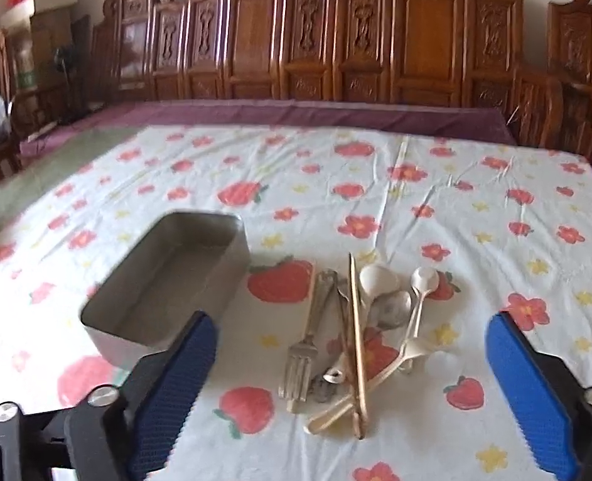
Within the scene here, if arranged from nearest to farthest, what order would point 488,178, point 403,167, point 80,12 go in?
point 488,178 < point 403,167 < point 80,12

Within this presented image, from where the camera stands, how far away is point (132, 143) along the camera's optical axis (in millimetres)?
899

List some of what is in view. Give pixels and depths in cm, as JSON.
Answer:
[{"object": "metal fork", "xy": [301, 358], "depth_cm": 34.2}, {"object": "metal spoon", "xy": [395, 308], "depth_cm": 37.1}, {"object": "tin", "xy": [235, 257], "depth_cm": 42.9}]

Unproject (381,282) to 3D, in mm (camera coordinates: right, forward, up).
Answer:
(87, 389, -44)

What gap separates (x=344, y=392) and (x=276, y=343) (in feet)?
0.281

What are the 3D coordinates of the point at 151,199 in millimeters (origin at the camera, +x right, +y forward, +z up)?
(-251, 634, 66)

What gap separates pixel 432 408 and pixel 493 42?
4.302ft

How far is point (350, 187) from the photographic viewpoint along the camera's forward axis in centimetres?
60.7

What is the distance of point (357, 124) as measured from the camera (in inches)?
45.62

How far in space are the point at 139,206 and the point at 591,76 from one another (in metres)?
1.466

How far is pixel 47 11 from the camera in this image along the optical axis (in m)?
1.486

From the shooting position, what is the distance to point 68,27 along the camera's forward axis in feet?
5.440

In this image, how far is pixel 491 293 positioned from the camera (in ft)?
1.257

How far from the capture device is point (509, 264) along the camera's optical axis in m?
0.417

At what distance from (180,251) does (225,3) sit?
1.385 meters

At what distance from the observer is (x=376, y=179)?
623 millimetres

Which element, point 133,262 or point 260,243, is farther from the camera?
point 260,243

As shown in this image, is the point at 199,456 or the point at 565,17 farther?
the point at 565,17
